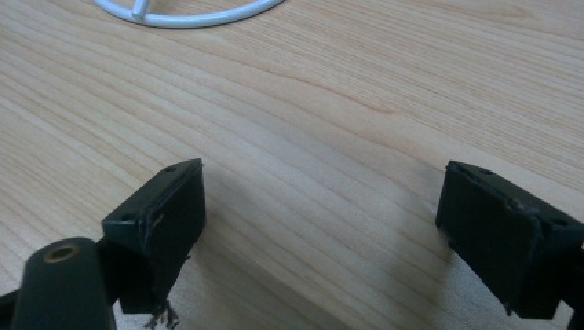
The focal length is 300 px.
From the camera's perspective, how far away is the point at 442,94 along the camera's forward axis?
0.492ft

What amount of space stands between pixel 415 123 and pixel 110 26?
18.4 centimetres

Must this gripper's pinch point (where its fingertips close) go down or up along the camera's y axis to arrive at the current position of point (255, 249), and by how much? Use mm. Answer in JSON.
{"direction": "down", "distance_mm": 27}

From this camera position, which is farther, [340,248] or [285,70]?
[285,70]

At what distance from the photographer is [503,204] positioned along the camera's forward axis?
6.9cm

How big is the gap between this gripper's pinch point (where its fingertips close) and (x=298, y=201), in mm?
18

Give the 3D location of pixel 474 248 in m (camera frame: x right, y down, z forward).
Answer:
(0.049, 0.023, 0.080)

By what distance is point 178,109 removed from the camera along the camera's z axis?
15.0 cm

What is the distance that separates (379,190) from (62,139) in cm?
15.2

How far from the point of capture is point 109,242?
62 millimetres

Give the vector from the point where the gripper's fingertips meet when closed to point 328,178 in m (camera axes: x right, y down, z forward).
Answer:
(0.007, -0.001, 0.019)

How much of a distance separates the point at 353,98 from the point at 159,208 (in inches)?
4.35

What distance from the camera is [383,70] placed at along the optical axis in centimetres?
15.8

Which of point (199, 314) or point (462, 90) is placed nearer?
point (199, 314)

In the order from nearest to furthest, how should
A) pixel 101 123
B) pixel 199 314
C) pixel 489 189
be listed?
1. pixel 489 189
2. pixel 199 314
3. pixel 101 123

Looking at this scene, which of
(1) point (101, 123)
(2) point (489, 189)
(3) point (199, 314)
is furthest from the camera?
(1) point (101, 123)

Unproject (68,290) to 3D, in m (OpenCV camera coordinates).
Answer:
(-0.037, 0.021, 0.049)

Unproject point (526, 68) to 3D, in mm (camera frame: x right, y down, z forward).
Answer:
(124, -51, 156)

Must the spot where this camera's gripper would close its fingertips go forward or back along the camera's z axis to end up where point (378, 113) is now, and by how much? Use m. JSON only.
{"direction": "forward", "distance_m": 0.033}

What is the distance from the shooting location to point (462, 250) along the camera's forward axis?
86 millimetres

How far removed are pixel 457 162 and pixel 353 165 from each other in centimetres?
4.8

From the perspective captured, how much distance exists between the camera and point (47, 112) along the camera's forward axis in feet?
0.50

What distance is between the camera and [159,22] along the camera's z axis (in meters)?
0.17

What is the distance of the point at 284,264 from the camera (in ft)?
0.38

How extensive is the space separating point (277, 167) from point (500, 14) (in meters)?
0.16

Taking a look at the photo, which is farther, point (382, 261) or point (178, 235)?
point (382, 261)
